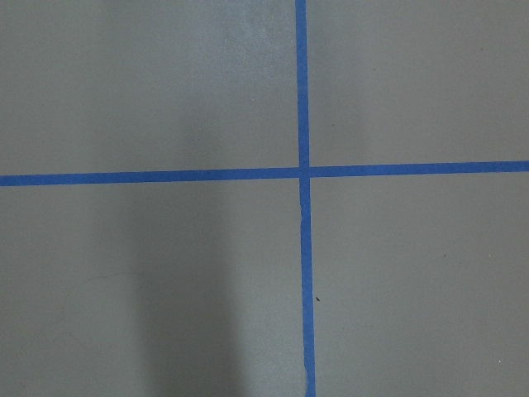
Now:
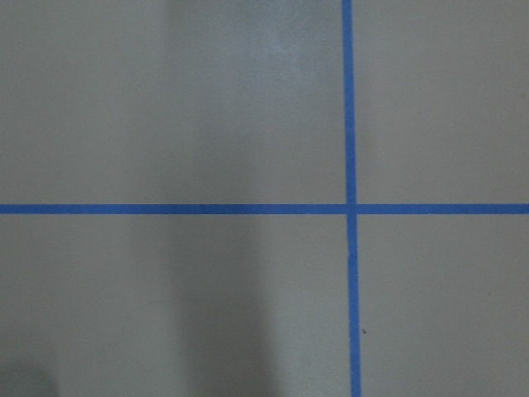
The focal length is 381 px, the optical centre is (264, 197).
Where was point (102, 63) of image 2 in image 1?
out of view
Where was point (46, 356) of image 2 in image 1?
out of view
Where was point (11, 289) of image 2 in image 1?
out of view
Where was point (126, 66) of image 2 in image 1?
[3, 22]
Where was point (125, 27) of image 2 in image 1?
out of view
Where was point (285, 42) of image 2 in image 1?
out of view
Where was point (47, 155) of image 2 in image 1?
out of view
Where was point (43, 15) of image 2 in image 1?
out of view
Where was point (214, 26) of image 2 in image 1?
out of view
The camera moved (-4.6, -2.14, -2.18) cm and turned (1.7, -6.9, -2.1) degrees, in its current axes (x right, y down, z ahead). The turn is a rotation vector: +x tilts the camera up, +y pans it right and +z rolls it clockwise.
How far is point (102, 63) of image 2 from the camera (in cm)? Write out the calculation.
Match in image 1: out of view, so can't triangulate
Depth by eye ≈ 41.3 cm
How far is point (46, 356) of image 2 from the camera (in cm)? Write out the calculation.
Match in image 1: out of view, so can't triangulate
Depth by eye ≈ 40.9 cm
